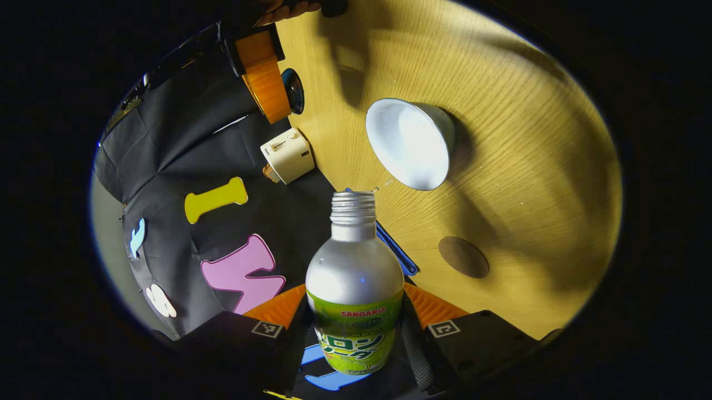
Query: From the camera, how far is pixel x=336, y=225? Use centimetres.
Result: 9.9 cm
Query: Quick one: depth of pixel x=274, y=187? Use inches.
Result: 26.3 in
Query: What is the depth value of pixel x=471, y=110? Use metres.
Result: 0.091 m
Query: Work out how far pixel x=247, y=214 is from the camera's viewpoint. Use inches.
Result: 23.3 in
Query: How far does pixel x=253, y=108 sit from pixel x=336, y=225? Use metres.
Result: 0.889 m
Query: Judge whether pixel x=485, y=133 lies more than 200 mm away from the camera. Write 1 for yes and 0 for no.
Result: 0
